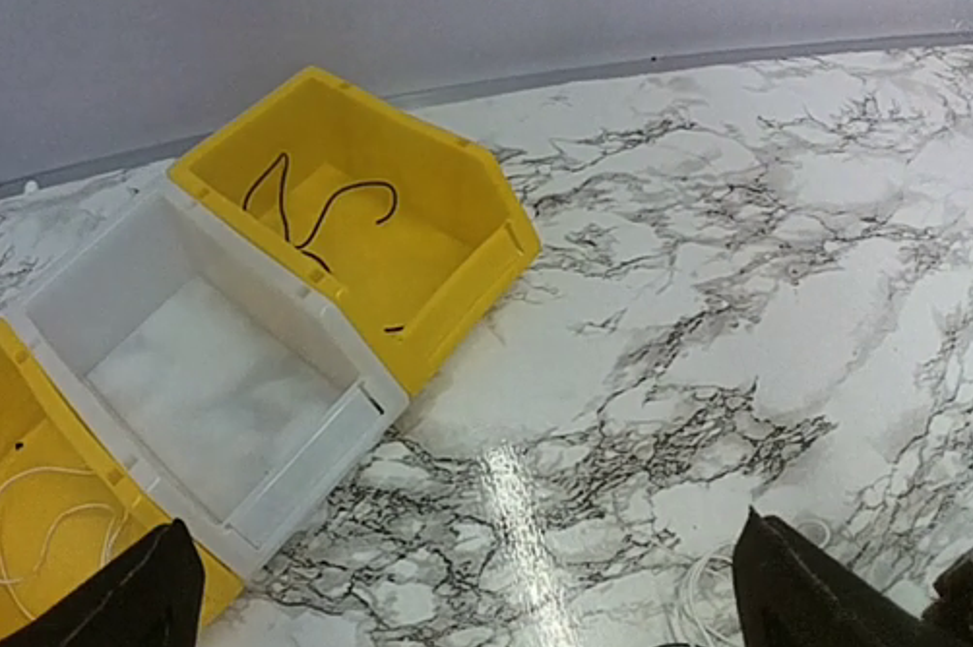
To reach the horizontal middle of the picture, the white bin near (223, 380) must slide right.
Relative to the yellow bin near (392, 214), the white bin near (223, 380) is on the left in the image.
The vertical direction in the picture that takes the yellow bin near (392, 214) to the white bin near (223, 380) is down.
